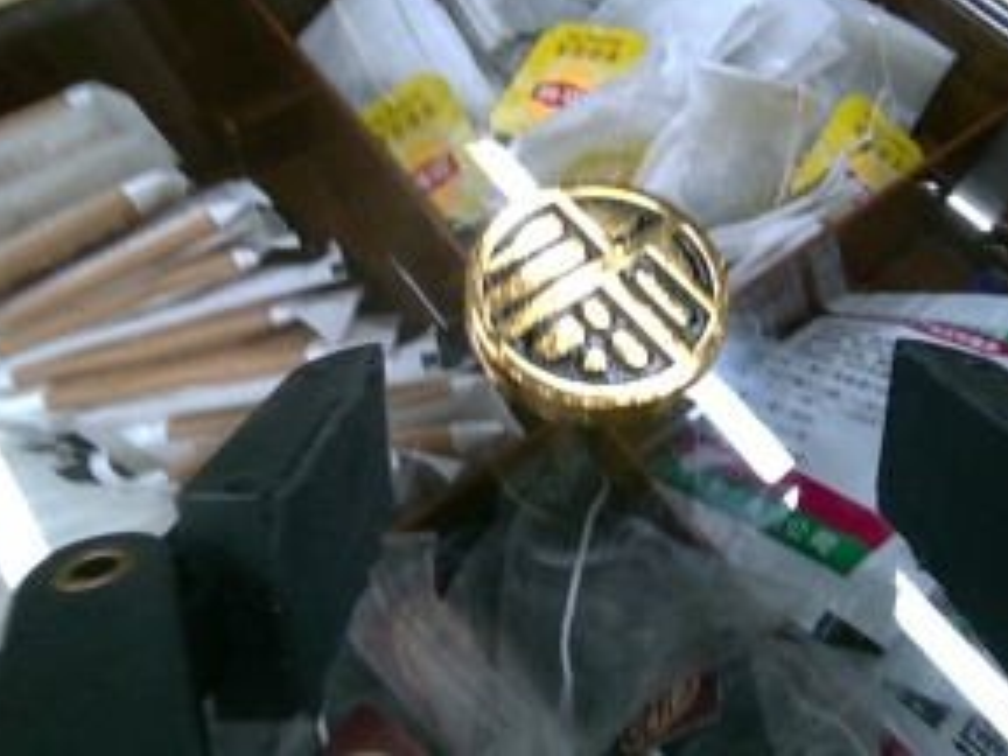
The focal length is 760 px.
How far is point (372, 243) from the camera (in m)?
0.183
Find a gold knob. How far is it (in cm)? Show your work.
Position in the image: (596, 302)
Endpoints: (468, 294), (726, 313)
Size in pixels = √((726 - 468)² + (313 - 294)²) = 259 px
Physical size ≈ 3.1 cm
Distance from the camera = focal length · physical size / size in pixels = 760 · 3.1 / 259 = 9.1 cm
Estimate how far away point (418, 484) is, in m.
0.112
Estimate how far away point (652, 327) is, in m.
0.091
